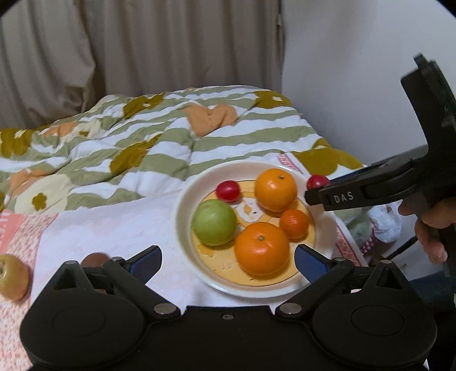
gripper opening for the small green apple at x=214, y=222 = 5.0 cm
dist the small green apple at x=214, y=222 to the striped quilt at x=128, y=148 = 59.1 cm
